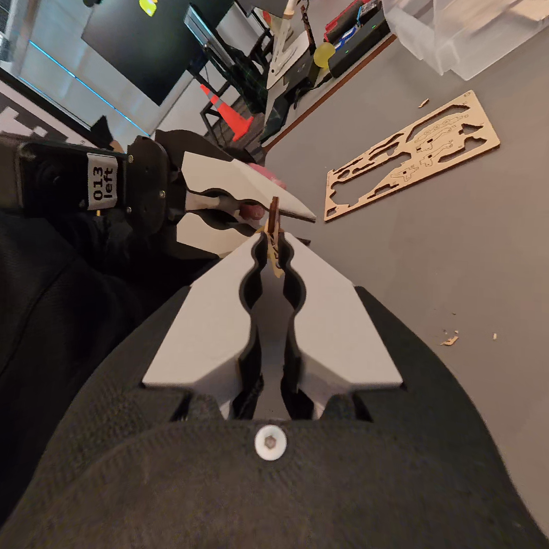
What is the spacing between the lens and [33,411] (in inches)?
7.18

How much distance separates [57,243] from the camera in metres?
0.270

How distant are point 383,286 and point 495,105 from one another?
0.191 meters

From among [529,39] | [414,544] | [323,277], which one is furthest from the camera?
[529,39]

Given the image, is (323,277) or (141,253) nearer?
(323,277)

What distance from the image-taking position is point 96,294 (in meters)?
0.260

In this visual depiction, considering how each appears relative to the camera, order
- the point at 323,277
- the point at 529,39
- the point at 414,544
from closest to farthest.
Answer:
the point at 414,544 < the point at 323,277 < the point at 529,39

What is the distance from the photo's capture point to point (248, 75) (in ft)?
5.521

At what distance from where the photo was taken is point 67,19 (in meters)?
3.630

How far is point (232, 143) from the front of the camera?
3.595 m

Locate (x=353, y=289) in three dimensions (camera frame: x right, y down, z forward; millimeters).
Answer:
(27, 5, 93)

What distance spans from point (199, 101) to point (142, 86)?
34.88 inches

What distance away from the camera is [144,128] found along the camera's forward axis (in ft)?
14.911

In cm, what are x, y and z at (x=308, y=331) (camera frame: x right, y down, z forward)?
(1.0, 1.6, 7.8)

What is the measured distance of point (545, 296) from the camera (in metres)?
0.151

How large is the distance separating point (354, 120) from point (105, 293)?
39.2cm

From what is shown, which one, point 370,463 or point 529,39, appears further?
point 529,39

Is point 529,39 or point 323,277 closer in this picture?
point 323,277

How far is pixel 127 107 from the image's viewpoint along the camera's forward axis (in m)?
4.458

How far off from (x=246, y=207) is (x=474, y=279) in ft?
0.600

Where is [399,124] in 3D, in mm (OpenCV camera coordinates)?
(147, -179, 304)

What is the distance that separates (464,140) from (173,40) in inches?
150.52

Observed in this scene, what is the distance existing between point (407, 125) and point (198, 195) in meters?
0.255
